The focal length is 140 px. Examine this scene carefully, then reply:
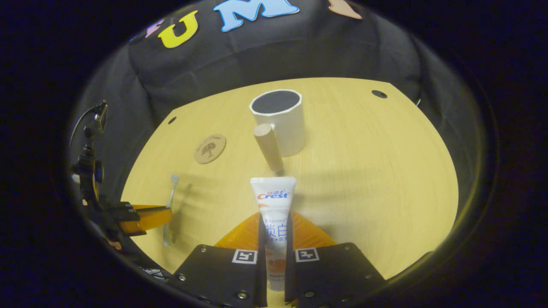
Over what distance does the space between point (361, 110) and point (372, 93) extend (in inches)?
5.28

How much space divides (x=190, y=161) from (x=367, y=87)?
58.3cm

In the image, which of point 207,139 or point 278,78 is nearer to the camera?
point 207,139

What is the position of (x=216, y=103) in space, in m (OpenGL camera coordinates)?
(-0.217, 0.230, -0.445)

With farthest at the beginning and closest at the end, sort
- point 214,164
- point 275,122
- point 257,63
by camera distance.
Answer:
point 257,63
point 214,164
point 275,122

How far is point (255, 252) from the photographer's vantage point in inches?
2.62

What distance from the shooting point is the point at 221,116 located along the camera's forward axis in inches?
14.75

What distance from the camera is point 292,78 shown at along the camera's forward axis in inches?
19.25

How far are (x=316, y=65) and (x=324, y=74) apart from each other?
0.06 m

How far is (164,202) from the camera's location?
23.4 cm

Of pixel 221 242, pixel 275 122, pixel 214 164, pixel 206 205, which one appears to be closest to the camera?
pixel 221 242

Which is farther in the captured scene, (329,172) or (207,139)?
(207,139)

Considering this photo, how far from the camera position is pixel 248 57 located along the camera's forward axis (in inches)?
16.61

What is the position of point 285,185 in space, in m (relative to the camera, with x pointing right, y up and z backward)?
(0.012, -0.032, -0.140)

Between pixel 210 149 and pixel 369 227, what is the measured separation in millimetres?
349

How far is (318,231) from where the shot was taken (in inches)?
3.81

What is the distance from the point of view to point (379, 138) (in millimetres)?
207

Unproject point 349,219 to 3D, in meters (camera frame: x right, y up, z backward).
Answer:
(0.101, -0.096, -0.150)

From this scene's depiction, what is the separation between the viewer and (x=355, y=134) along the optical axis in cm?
22.6

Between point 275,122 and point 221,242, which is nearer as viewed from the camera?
point 221,242

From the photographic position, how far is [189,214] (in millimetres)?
209

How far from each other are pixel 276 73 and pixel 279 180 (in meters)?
0.55

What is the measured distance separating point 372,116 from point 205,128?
17.33 inches
